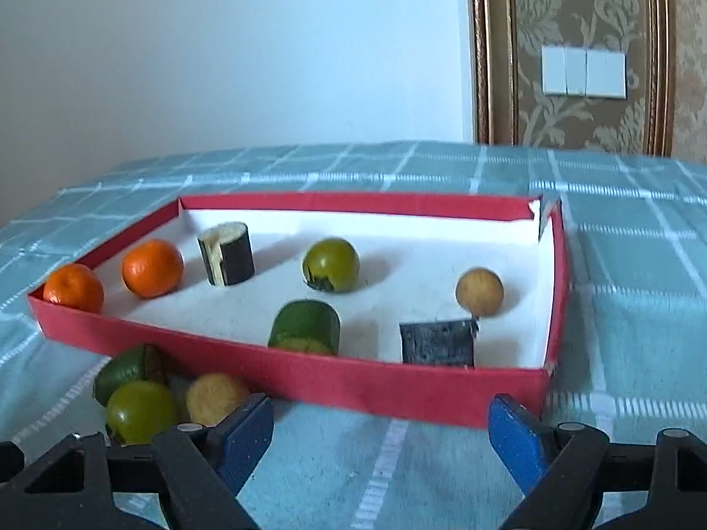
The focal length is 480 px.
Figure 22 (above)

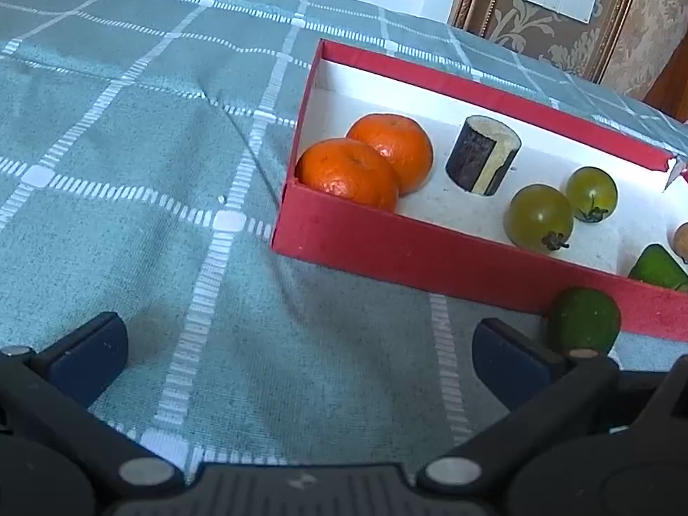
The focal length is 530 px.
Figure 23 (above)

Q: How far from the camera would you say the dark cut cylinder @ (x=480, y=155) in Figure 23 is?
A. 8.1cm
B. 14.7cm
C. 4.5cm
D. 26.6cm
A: D. 26.6cm
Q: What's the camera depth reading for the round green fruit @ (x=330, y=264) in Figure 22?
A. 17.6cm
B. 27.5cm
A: B. 27.5cm
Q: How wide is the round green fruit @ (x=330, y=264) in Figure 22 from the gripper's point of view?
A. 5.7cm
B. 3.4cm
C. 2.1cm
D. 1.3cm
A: B. 3.4cm
